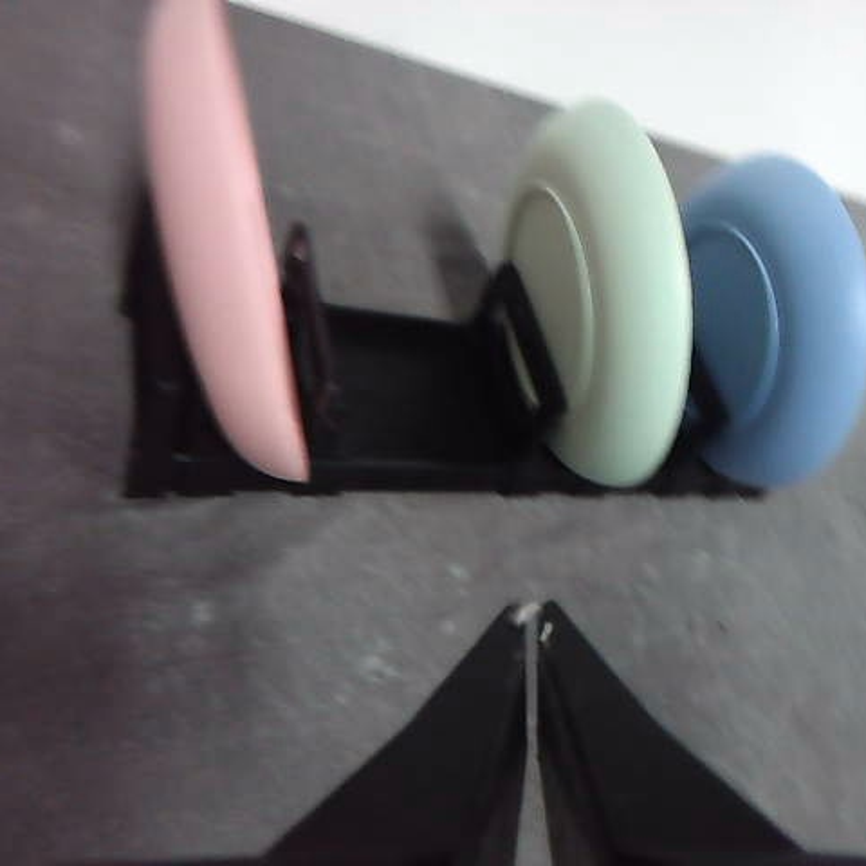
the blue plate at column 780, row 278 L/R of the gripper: right
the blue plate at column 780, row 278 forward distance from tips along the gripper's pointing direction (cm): 30.8
